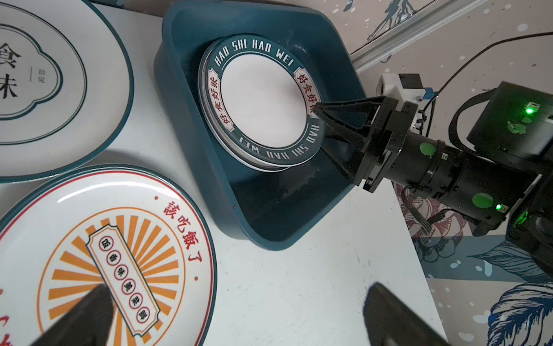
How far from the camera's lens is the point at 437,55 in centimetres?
59.6

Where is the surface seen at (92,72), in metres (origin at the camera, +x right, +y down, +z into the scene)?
(-0.175, -0.089, 0.221)

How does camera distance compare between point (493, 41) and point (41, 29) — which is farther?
point (493, 41)

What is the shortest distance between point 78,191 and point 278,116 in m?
0.242

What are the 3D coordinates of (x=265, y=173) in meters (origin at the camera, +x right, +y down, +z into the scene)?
(-0.017, -0.001, 0.361)

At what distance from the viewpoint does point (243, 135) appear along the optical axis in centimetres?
30.4

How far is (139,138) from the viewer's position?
0.249 m

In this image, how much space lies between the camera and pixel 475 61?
558 millimetres

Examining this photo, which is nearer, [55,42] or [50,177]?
[50,177]

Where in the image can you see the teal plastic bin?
(269, 209)

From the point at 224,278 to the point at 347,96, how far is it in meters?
0.352

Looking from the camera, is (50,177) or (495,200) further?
(495,200)

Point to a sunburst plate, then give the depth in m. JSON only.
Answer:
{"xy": [90, 273], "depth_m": 0.197}

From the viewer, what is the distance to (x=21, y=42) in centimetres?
18.4

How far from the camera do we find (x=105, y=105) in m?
0.221

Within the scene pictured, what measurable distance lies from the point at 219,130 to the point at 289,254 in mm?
180

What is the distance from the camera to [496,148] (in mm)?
269

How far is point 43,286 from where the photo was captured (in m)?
0.175

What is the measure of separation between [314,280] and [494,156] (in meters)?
0.239
